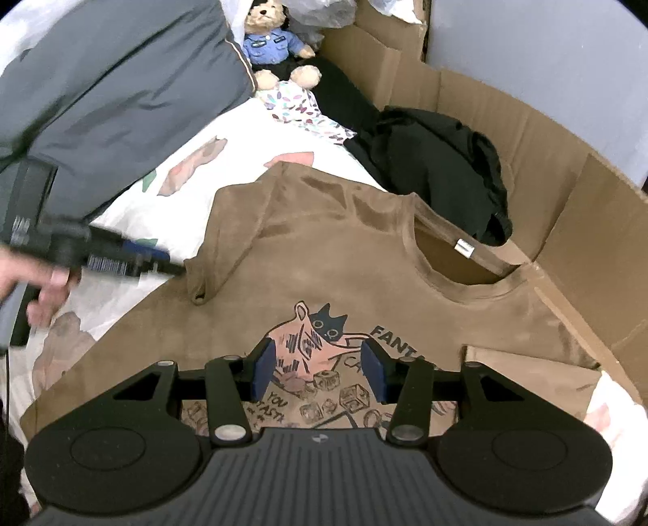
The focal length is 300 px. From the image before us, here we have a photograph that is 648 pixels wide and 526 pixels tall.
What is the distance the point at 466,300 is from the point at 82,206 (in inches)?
28.18

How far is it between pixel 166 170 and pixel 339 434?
616mm

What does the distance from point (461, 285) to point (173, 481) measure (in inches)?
14.54

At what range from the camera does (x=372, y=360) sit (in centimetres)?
11.3

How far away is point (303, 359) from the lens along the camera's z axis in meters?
0.33

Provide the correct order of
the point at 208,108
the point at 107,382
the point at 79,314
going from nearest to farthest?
the point at 107,382 → the point at 79,314 → the point at 208,108

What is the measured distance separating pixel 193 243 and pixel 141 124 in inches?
10.68

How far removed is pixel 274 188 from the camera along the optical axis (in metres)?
0.45

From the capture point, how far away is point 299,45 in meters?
0.58

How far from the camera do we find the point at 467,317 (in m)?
0.35

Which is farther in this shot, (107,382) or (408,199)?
(408,199)

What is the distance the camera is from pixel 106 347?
1.064ft

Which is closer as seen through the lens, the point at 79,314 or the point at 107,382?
the point at 107,382

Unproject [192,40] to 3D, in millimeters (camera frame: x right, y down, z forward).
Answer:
(-246, -441, 397)

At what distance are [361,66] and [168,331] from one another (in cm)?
63.7

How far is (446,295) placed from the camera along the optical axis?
1.186ft

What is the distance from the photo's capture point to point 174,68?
1.333 ft

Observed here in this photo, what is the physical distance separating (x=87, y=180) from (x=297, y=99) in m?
0.48

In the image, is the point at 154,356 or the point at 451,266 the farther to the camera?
the point at 451,266

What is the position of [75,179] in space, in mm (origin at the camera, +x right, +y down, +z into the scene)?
(-483, -186, 414)

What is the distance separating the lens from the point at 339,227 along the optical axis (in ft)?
1.41

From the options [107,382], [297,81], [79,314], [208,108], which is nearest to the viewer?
[107,382]

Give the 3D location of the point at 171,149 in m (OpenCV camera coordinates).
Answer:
(-0.306, -0.253, 0.513)
